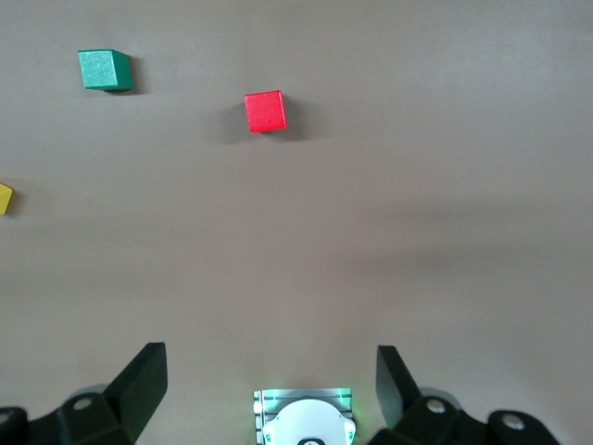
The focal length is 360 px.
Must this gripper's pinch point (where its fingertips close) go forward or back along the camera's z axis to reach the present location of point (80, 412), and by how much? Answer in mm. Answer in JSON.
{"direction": "back", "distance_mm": 62}

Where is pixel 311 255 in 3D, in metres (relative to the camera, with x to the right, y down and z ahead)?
(0.023, 0.055, 0.631)

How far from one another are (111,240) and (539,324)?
0.80m

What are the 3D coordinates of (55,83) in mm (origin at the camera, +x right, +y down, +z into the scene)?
(-376, -216, 548)

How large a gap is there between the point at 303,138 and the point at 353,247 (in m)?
0.20

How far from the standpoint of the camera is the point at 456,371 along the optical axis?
2.304 ft

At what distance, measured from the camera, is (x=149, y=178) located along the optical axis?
59.0cm

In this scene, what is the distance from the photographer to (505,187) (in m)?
0.60

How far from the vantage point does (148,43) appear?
536 mm

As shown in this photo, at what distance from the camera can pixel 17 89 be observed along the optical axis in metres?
0.55

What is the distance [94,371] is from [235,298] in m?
0.32

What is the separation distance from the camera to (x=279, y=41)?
538 mm

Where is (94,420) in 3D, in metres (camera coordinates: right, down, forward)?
(-0.058, 0.055, 0.100)

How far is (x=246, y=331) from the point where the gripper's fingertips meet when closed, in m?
0.53

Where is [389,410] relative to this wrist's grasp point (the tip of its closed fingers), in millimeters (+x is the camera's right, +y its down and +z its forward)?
(43, 6, -38)

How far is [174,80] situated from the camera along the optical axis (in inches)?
21.66

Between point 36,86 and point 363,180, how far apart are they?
0.53m

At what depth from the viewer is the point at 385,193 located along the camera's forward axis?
603 millimetres

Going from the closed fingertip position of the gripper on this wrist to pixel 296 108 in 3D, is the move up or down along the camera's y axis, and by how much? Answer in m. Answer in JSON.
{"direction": "up", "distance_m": 0.242}

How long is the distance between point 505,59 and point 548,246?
331mm

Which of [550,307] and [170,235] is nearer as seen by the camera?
[170,235]

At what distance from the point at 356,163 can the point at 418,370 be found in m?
0.43

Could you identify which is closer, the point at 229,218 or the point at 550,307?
the point at 229,218

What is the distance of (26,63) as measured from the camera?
1.772 ft

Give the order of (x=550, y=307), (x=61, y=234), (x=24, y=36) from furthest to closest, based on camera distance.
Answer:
(x=550, y=307), (x=61, y=234), (x=24, y=36)

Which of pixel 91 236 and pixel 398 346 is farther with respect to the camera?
pixel 398 346

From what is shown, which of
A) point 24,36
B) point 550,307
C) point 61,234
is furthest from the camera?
point 550,307
